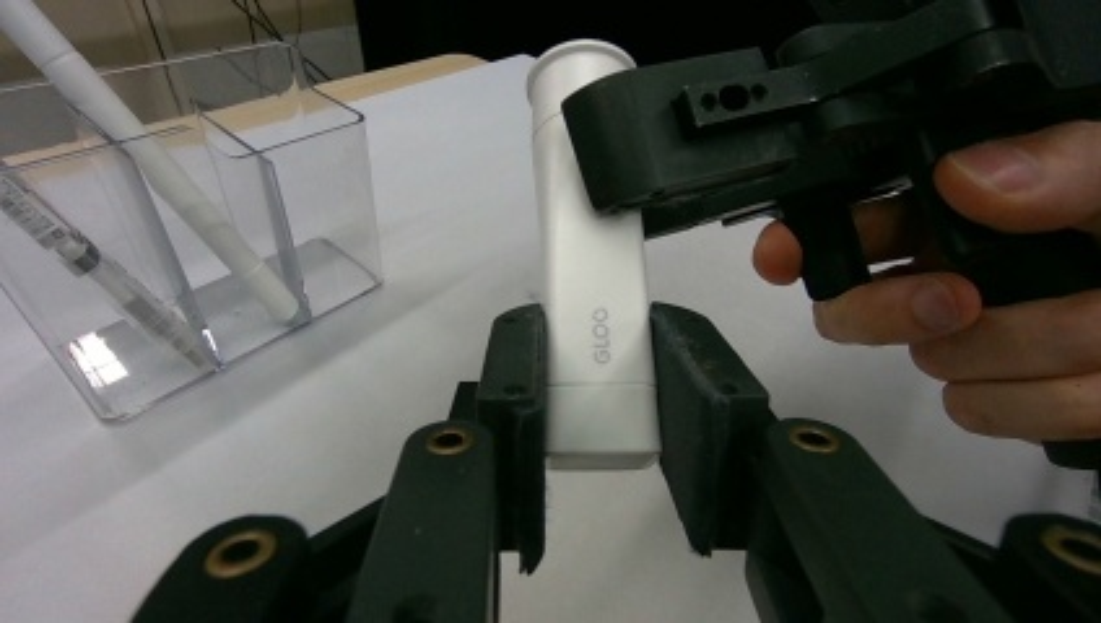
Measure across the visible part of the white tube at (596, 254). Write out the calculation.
Actual size ≈ 1.6 cm
Edge pixels: (545, 257), (643, 252)
Apparent size = √((643 - 545)² + (257 - 252)²) = 98 px
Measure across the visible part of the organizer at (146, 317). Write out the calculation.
Actual size ≈ 12.3 cm
Edge pixels: (157, 62), (212, 374)
Apparent size = √((212 - 157)² + (374 - 62)²) = 317 px
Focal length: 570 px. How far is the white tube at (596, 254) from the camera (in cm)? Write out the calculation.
Depth = focal length × actual size / apparent size = 570 × 1.6 / 98 = 9.3 cm
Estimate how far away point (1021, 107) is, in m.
0.112
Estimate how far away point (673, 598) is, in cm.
18.0
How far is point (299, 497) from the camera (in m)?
0.195
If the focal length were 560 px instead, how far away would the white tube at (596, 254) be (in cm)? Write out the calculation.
Depth = focal length × actual size / apparent size = 560 × 1.6 / 98 = 9.1 cm
